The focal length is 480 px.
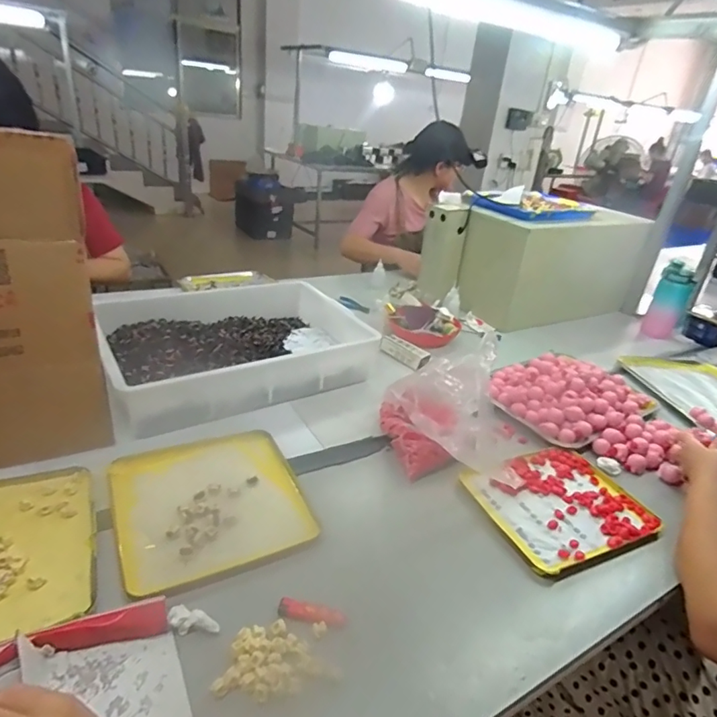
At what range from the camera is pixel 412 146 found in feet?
5.652

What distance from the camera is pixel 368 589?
60.8 centimetres

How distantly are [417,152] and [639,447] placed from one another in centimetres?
129.2

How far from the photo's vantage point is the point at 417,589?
2.009 ft

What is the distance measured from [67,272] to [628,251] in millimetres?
1467

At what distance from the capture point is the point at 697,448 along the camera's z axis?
0.755m

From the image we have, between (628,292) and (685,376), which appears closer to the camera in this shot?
(685,376)

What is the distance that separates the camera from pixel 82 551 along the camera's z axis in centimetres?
56.5

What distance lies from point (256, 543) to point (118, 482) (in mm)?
220

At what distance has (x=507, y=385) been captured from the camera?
97.5 cm

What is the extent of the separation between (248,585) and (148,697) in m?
0.146

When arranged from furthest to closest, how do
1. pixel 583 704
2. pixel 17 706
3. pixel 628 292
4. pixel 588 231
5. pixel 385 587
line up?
pixel 628 292, pixel 588 231, pixel 583 704, pixel 385 587, pixel 17 706

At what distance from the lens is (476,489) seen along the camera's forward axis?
28.98 inches

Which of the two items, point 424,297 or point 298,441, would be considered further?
point 424,297

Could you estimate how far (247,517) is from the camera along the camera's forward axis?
0.643 meters

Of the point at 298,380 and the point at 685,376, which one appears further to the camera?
the point at 685,376

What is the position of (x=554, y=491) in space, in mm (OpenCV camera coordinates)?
(307, 207, 759)

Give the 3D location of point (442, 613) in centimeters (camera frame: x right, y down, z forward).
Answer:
(10.1, 30.9, 58.7)

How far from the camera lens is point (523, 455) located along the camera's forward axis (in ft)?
2.698

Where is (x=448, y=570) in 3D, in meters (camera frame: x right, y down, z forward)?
(0.118, 0.277, 0.631)

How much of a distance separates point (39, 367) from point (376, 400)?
553 millimetres

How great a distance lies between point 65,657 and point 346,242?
1369 mm

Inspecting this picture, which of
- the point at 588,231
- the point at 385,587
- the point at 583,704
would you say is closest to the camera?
the point at 385,587
